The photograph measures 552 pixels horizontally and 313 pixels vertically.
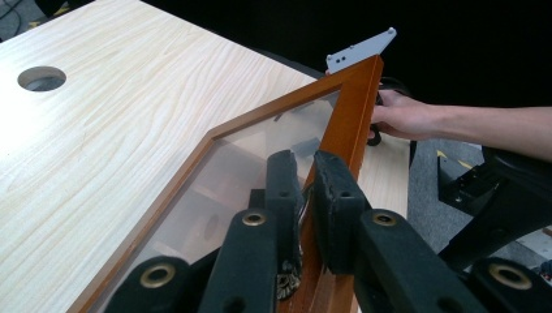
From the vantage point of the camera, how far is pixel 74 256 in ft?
0.848

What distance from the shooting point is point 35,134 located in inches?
12.50

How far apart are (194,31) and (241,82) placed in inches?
5.88

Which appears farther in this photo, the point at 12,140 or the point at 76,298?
the point at 12,140

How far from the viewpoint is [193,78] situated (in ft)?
1.442

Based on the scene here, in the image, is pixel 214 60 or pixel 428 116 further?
pixel 214 60

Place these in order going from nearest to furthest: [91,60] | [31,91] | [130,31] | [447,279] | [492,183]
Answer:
[447,279]
[31,91]
[91,60]
[130,31]
[492,183]

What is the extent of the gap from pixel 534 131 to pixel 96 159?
0.527m

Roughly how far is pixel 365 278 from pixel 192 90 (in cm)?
40.2

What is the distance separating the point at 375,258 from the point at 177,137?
0.343m

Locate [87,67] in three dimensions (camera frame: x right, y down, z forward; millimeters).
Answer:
(-267, -127, 397)

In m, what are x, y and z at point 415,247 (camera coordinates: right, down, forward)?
(0.030, 0.020, 0.061)

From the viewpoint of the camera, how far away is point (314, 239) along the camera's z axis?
97mm

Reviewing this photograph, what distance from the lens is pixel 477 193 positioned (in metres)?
1.425

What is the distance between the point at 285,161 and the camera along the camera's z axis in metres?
0.102

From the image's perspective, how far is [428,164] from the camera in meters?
1.553

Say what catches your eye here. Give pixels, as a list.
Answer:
- glass pane [261, 157]

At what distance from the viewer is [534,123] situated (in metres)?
0.350
